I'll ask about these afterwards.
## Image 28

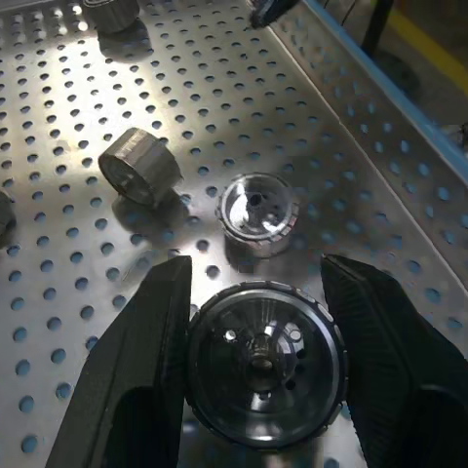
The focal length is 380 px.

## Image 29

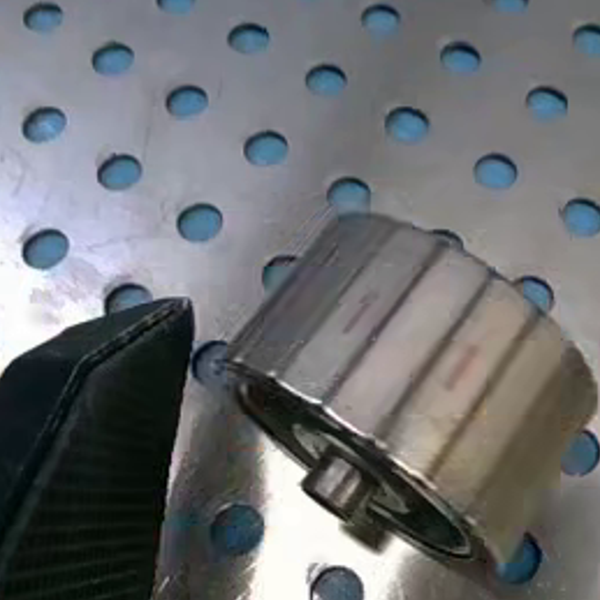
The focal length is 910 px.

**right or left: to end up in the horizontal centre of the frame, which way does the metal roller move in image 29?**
left

